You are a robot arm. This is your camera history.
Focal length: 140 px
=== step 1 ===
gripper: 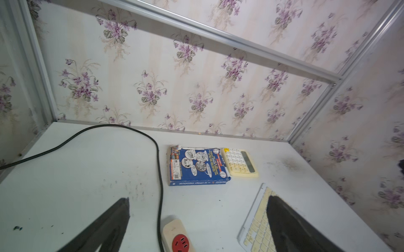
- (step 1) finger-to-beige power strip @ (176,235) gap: 27.8 centimeters
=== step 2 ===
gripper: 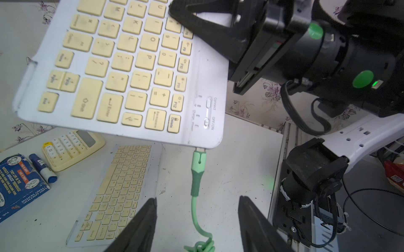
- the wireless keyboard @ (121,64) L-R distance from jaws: 6.1 centimeters to the left
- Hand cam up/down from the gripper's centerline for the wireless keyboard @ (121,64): up
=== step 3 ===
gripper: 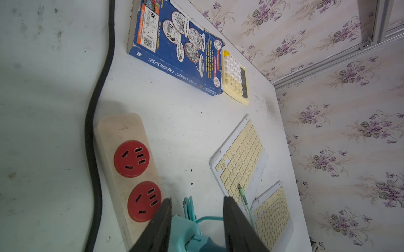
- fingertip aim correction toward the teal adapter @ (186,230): 1.2 centimeters to the left; 4.6 centimeters down
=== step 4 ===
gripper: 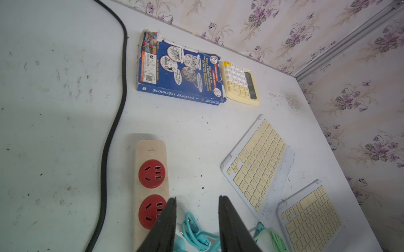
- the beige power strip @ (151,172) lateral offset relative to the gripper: 6.8 centimeters to the left
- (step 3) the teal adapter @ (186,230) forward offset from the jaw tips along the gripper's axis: 0.8 centimeters
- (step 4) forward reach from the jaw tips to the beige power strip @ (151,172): 8.6 centimeters
